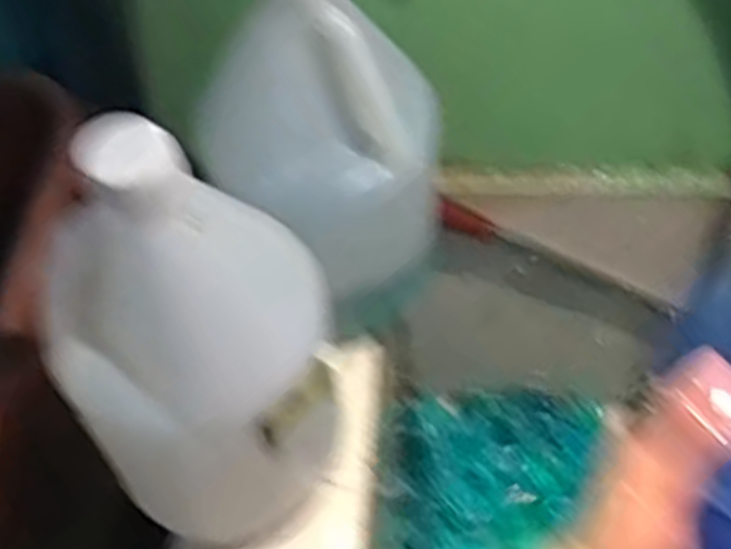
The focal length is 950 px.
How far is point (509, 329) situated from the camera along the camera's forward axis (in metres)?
0.996

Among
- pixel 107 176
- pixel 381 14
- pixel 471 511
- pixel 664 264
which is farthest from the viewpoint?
pixel 471 511

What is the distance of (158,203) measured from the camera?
43.2 centimetres

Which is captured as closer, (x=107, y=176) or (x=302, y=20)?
(x=107, y=176)

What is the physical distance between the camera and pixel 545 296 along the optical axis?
90.6 cm

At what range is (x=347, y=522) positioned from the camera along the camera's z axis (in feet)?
2.051

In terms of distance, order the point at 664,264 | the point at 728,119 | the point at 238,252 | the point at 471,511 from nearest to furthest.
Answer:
the point at 238,252 → the point at 728,119 → the point at 664,264 → the point at 471,511

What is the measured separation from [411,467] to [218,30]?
0.537 m

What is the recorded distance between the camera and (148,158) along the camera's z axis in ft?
1.393

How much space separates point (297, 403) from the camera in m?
0.510

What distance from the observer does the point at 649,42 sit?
0.689 metres

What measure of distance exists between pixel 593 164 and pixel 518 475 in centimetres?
36.3

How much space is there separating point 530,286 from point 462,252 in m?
0.079

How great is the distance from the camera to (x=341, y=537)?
619 mm

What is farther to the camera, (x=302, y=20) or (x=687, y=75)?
(x=687, y=75)

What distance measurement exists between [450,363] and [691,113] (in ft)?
1.365

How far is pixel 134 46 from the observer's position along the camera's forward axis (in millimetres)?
653

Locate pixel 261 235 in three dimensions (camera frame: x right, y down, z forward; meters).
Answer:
(-0.055, -0.020, 0.502)

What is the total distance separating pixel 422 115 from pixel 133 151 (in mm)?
227

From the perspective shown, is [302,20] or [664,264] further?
[664,264]

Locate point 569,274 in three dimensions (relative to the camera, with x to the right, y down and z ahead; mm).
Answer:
(186, 0, 874)

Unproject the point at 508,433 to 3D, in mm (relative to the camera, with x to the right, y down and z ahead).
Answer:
(153, 171, 1026)

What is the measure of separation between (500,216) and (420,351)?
277 millimetres
